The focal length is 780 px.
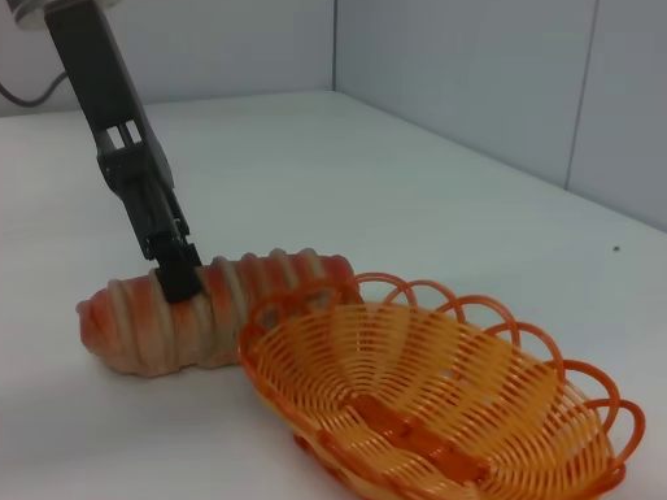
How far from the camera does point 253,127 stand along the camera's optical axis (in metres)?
0.816

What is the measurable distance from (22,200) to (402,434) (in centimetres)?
40.4

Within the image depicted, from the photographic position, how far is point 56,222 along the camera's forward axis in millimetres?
565

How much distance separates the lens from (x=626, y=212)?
23.54 inches

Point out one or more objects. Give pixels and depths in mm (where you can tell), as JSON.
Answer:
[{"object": "loaf", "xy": [142, 329], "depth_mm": 364}, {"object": "basket", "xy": [439, 408]}, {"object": "grey wall", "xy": [646, 79], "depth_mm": 560}]

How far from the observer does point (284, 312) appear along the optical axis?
14.72 inches

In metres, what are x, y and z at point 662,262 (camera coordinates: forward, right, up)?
(0.518, 0.216, -0.009)

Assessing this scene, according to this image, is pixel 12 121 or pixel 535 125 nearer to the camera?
pixel 535 125

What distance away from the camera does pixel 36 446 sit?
33.4 cm

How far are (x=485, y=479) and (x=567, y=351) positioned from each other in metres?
0.138

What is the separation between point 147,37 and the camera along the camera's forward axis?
0.852m

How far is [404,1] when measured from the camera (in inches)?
31.75

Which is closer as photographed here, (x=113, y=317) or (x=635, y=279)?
(x=113, y=317)

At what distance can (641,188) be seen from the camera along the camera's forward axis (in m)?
0.581

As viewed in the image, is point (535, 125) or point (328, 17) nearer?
point (535, 125)

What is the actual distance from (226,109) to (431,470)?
0.653 metres

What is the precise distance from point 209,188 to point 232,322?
10.78 inches

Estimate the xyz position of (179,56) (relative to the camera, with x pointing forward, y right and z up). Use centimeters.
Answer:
(87.5, -16.9, 21.3)
